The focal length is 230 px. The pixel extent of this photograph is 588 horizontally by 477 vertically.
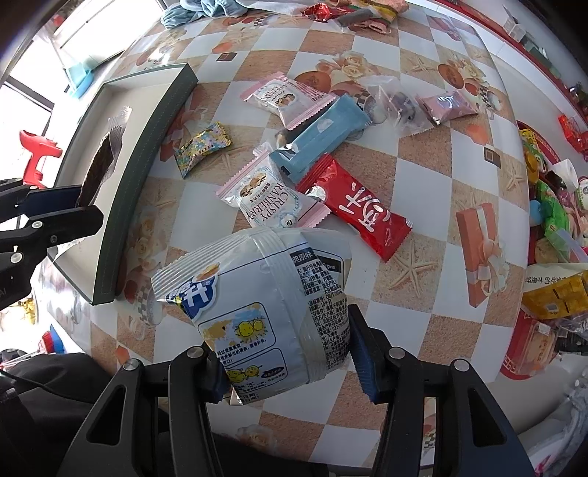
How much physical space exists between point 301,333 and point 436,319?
154 mm

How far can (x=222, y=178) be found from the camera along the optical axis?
19.2 cm

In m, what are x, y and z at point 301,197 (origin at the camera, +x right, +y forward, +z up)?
(0.004, 0.165, 0.039)

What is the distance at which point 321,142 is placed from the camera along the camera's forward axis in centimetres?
17.1

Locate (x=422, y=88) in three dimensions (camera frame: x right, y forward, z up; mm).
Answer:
(146, 182, 188)

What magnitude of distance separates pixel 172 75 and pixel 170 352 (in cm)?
32.5

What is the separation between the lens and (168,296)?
0.082 m

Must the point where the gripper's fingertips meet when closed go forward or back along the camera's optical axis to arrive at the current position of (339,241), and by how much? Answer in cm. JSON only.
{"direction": "back", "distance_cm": 2.2}

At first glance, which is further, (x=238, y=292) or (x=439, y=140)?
(x=439, y=140)

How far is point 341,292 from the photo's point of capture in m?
0.092

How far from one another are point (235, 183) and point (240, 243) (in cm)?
11.0

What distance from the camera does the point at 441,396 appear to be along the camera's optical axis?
5.9 cm

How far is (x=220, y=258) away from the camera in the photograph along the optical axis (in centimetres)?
8.8

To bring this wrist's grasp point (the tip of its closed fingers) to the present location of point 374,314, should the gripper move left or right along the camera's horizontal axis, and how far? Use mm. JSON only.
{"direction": "right", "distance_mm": 64}

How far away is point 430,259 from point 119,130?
257 mm

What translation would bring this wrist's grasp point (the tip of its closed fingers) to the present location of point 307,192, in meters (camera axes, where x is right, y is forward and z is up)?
(0.007, 0.047, 0.083)

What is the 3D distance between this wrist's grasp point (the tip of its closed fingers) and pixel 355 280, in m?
0.069

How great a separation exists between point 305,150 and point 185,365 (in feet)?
0.549

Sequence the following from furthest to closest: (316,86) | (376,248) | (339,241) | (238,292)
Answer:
(316,86)
(376,248)
(339,241)
(238,292)

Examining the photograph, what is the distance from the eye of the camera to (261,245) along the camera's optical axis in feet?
0.293

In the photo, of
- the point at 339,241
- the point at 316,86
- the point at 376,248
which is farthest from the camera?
the point at 316,86

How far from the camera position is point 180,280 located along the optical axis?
8.7 cm

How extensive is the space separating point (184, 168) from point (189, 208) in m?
0.042

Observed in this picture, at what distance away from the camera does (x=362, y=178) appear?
0.597 feet

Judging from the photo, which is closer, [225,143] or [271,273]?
[271,273]

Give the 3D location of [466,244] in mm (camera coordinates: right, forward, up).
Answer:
(160, 169, 6)

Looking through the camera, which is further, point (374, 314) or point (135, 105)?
point (135, 105)
